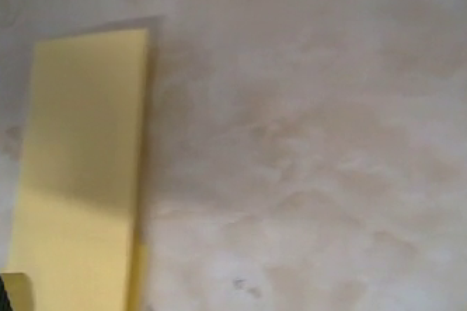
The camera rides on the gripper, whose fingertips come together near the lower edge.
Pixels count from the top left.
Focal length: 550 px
(1) How far off are the gripper fingertips from the paper located at (84, 215)? Reply in plain English.
Solution: Around 22.3 centimetres, I'd say.
